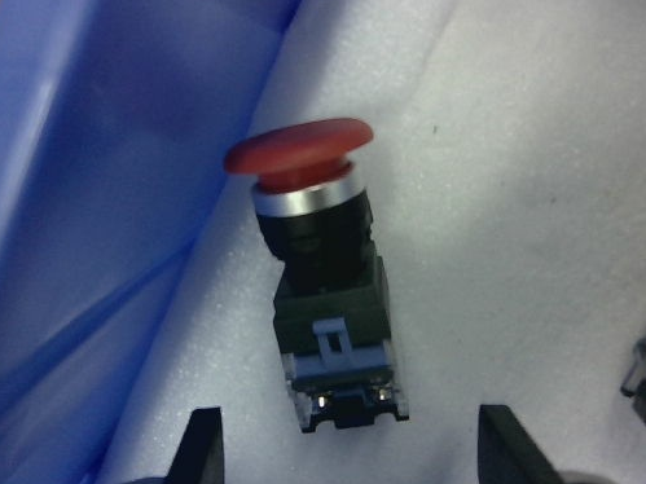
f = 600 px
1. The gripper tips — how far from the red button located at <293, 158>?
The gap is 7.6cm.
